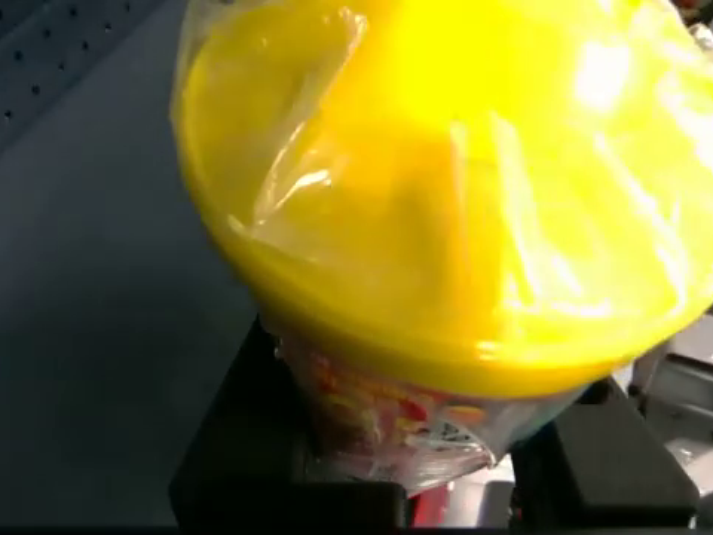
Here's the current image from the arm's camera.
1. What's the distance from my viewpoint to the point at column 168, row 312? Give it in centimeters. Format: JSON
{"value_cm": 25.7}
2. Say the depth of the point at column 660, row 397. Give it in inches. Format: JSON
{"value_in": 15.7}
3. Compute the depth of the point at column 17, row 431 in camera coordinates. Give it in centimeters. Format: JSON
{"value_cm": 22.0}
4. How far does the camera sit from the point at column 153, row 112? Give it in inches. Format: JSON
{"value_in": 13.0}
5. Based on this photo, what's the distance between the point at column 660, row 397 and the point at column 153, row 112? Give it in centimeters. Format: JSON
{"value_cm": 44.9}
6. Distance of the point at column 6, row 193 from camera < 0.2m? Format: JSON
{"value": false}
